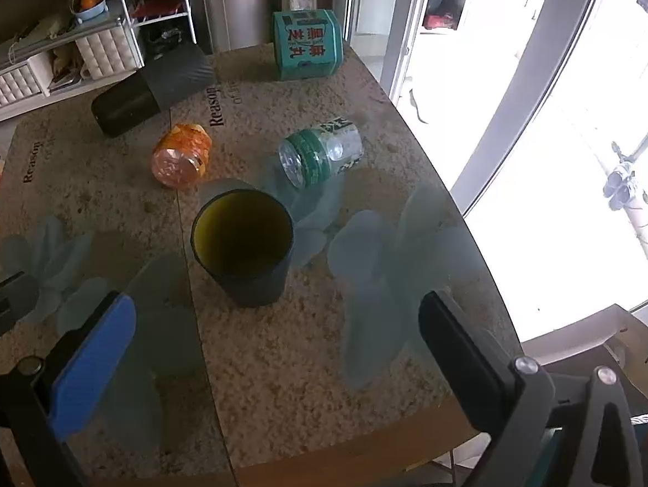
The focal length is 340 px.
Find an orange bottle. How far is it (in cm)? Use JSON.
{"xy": [181, 156], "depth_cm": 35.5}
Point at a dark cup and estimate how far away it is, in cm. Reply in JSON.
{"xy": [243, 247], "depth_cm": 32.1}
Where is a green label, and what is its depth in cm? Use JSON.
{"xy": [319, 153], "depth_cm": 35.1}
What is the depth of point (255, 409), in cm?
26.7
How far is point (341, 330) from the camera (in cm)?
30.6
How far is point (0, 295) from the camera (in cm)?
9.7
